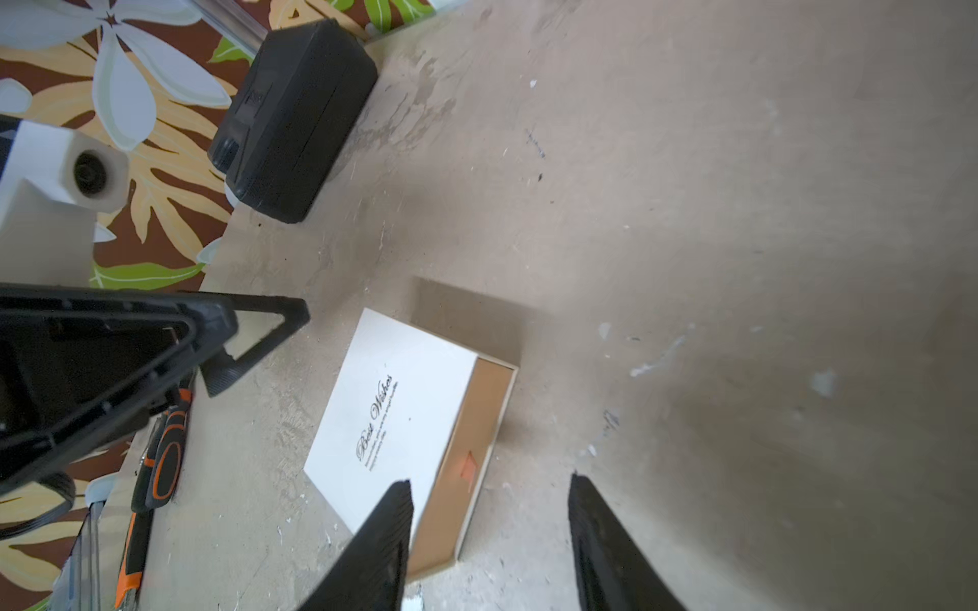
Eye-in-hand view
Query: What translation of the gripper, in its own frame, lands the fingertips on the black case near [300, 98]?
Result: left 18.1 cm, up 10.6 cm, forward 31.0 cm
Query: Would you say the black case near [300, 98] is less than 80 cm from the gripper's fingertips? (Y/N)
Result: Y
